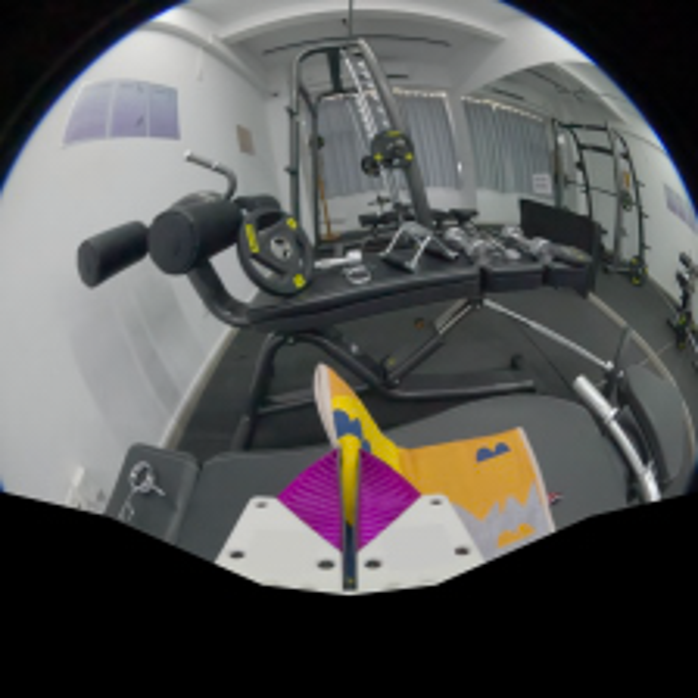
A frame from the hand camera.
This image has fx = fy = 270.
Given 0.6 meters, is the towel located at [468, 475] nearer the camera than that?
Yes.
Given 10 meters, is point [341, 210] nearer the camera than that?
Yes.
Given 0.6 meters, is point [565, 319] nearer the camera than that?
No.
Given 1 meter, is point [235, 363] nearer the camera than that?
No.
